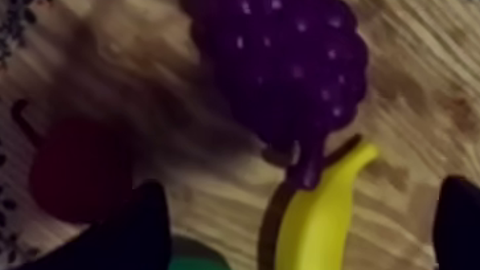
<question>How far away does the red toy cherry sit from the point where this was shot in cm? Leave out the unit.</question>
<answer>20.5</answer>
